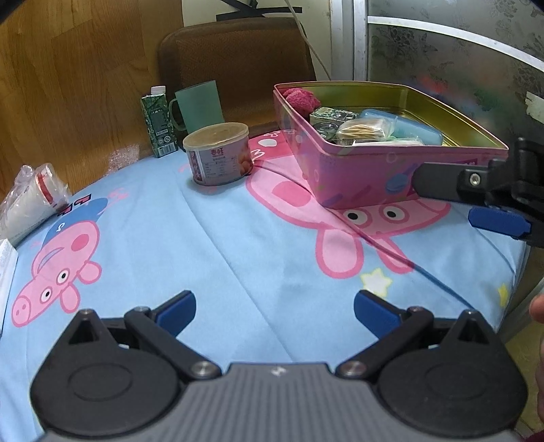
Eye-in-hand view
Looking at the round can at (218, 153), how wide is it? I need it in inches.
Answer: 3.0
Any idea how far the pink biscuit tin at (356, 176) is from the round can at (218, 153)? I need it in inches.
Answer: 6.2
